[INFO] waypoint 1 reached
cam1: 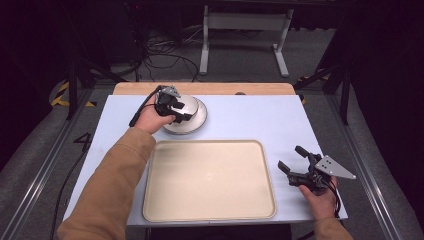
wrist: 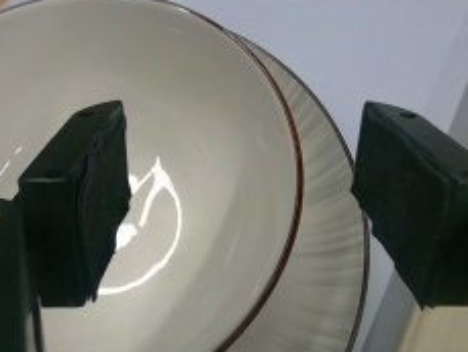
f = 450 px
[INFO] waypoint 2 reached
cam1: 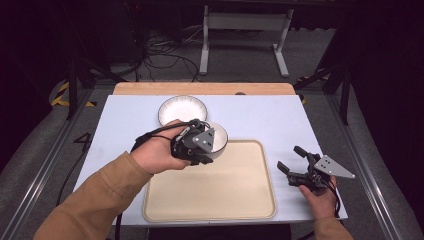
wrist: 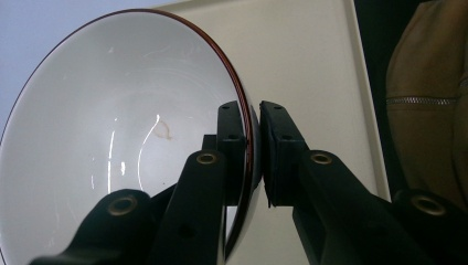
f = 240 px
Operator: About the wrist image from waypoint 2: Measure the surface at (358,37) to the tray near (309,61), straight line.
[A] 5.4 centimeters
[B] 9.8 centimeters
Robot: A
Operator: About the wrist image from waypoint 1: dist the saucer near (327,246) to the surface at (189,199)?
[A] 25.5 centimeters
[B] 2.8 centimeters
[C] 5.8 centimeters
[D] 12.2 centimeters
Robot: C
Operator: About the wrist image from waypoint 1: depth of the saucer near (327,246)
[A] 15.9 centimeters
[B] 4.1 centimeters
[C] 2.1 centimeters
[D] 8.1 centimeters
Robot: A
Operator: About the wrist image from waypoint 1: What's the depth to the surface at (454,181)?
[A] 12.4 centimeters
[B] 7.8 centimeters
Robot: B
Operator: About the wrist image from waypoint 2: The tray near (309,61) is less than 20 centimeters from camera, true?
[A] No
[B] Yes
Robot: A
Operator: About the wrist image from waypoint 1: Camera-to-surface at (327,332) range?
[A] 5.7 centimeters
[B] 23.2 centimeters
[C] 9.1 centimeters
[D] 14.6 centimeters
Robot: D
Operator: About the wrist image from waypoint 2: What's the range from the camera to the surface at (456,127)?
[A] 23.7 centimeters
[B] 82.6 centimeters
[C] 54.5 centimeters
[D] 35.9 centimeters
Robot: A
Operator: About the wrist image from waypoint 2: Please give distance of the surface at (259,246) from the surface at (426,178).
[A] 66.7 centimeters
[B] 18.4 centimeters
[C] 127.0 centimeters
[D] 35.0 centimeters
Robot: B
